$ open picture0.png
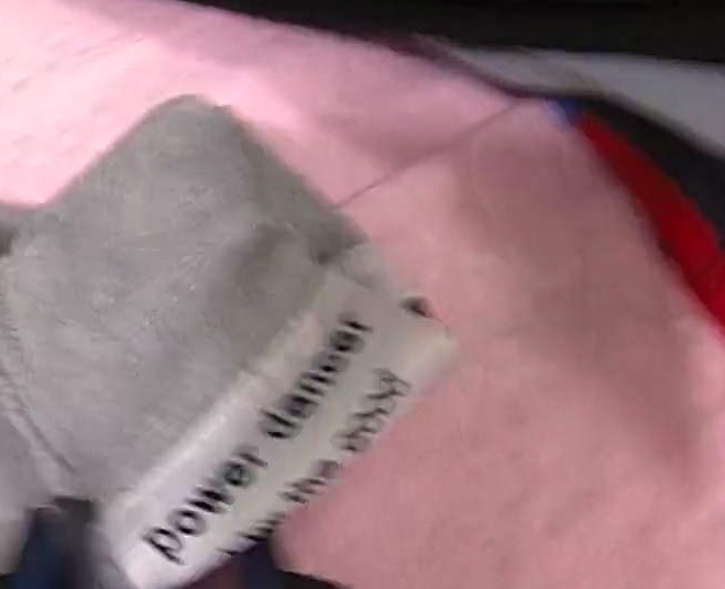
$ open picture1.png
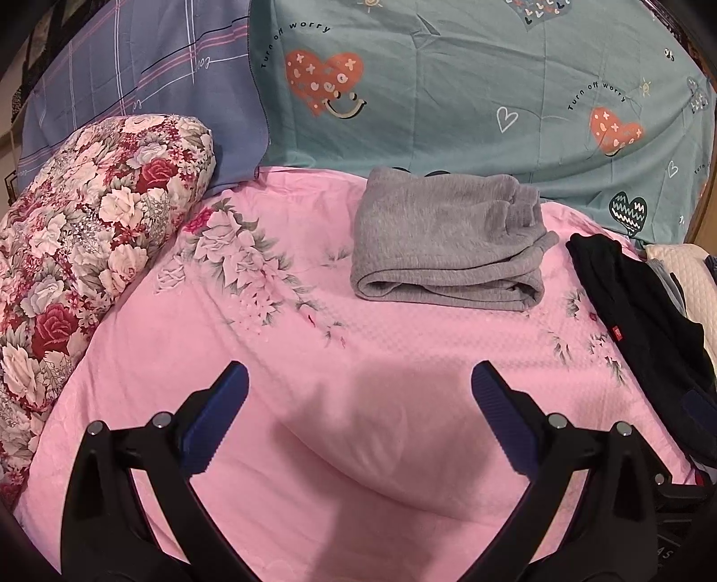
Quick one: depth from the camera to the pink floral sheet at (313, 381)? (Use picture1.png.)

approximately 229 millimeters

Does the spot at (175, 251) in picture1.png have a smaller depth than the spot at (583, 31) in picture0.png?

no

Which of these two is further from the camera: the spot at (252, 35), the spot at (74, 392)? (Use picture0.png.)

the spot at (252, 35)

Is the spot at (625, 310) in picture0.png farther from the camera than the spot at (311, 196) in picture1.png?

no

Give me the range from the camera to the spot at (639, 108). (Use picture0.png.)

approximately 149 millimeters

